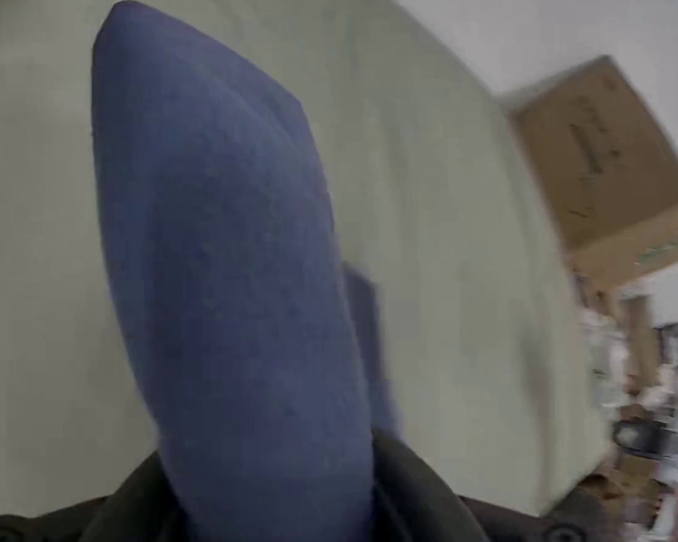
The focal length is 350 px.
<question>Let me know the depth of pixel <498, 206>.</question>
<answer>608 millimetres.</answer>
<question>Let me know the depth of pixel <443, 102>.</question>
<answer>622 millimetres.</answer>
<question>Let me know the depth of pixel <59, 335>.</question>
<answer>135 millimetres.</answer>
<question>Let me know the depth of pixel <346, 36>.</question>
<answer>453 millimetres.</answer>
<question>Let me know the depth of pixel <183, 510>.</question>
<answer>59 millimetres.</answer>
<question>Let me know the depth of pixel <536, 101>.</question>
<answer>1123 millimetres.</answer>
